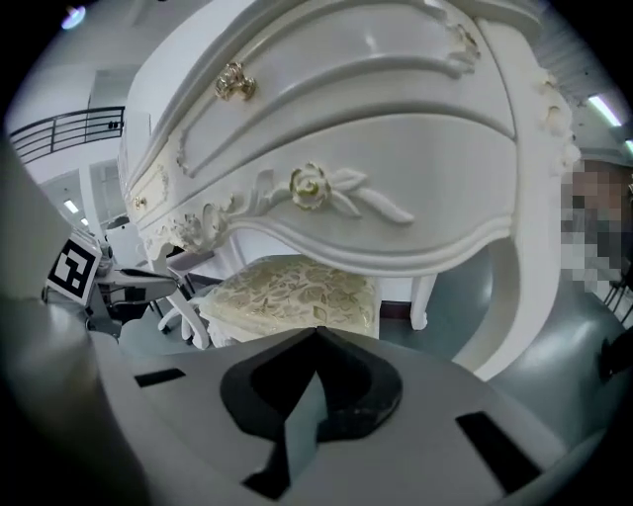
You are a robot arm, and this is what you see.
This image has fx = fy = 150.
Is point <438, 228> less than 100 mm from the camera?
yes

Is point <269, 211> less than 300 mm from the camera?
yes

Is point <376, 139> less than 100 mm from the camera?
yes

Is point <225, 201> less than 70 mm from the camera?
no

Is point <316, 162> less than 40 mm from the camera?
no

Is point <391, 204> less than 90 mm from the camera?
yes

